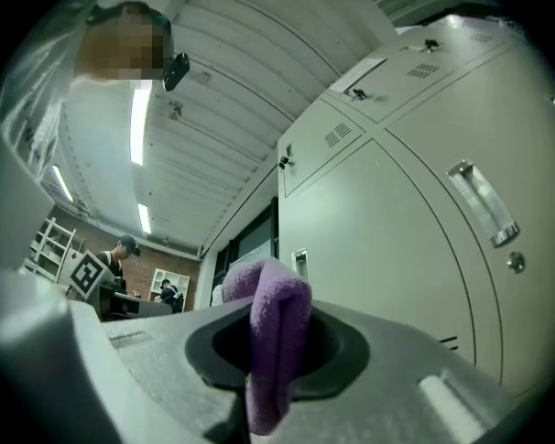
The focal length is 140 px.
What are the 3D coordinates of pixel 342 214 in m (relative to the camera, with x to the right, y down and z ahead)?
(0.111, -0.013, 0.225)

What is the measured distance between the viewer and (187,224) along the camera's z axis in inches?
124.63

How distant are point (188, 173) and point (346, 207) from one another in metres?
2.485

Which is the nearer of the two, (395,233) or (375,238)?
(395,233)

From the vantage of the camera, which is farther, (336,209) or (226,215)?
(226,215)

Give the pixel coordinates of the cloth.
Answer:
[276, 336]

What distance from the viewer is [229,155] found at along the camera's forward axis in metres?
1.807

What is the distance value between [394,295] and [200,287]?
4.321m

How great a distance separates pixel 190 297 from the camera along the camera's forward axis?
351.0 cm

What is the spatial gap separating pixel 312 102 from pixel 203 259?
4.650m

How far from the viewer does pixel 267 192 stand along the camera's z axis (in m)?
2.023

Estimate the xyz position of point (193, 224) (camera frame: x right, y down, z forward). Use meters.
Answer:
(-2.094, 0.058, 3.175)

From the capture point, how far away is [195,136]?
5.019 feet

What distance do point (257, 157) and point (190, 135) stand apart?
964 millimetres

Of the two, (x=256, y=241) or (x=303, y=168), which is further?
(x=256, y=241)

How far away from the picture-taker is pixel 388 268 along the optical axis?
13.7 centimetres

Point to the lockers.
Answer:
(418, 238)

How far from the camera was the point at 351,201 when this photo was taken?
0.218 metres

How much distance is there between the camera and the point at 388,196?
0.166 m
